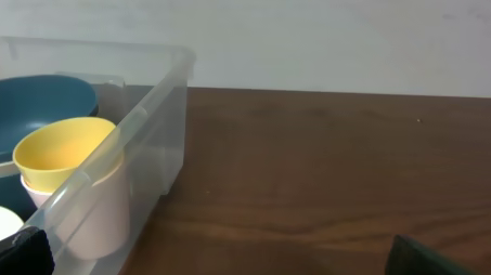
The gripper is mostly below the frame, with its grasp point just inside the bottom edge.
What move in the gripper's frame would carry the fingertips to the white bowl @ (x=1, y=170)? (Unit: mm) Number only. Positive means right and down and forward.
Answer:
[-163, 66, 158]
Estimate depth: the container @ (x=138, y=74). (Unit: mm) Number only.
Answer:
392
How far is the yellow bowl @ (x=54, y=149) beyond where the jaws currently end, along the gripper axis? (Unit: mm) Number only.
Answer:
167
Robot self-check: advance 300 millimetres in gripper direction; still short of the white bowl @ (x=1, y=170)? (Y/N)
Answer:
N
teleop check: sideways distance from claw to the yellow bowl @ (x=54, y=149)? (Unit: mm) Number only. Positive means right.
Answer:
-123
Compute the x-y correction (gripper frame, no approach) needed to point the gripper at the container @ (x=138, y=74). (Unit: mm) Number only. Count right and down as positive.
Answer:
[-86, 32]
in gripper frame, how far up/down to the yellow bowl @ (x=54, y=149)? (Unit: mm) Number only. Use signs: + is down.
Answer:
53
